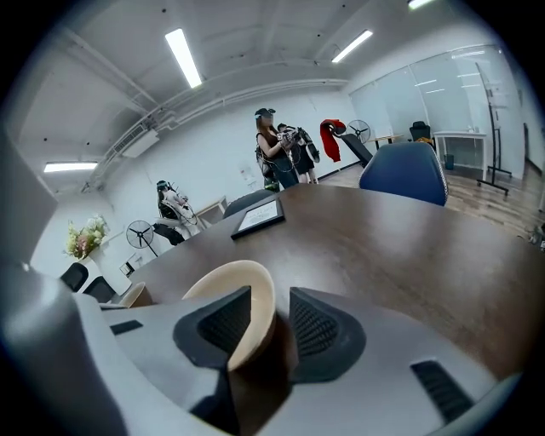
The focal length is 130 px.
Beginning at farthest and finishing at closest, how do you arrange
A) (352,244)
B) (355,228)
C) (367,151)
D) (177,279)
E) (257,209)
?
(367,151), (257,209), (177,279), (355,228), (352,244)

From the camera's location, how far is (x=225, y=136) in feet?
8.661

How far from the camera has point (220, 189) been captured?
2.967 metres

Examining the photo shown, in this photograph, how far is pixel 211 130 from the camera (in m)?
2.525

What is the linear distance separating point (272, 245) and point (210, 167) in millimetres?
3245

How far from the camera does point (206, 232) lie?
21.04 inches

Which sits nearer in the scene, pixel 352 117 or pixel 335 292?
pixel 335 292

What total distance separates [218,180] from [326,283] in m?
3.281

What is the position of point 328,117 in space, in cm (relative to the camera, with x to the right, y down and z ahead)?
(162.5, -310.2, 294.5)

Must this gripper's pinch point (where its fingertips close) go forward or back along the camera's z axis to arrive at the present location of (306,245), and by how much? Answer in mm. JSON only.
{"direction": "forward", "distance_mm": 95}

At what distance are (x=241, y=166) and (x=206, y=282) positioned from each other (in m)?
3.215

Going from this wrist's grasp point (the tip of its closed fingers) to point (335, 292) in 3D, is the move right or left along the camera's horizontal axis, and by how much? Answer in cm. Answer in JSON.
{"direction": "right", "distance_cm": 7.3}

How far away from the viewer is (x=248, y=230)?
32.8cm

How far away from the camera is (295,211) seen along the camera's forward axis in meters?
0.337

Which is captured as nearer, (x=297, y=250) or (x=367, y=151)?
(x=297, y=250)

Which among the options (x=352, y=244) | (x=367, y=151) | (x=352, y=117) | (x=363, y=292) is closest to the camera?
(x=363, y=292)

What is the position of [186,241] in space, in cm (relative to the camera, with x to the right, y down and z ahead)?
(-42.3, 8.7, 56.2)

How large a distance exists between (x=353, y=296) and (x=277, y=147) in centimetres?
150.6

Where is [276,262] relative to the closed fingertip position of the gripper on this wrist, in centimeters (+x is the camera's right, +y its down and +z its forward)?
(1.3, 0.8, 9.1)

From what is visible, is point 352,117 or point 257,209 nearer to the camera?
point 257,209

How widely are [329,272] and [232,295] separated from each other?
0.113m

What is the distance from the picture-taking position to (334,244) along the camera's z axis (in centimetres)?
17.6

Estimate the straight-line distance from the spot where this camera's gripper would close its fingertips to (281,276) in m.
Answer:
0.068

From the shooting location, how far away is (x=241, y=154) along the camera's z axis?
9.323 ft

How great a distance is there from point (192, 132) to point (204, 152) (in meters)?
0.623

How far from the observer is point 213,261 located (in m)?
0.283

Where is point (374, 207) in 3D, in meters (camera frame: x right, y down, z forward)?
(0.191, -0.031, 0.205)
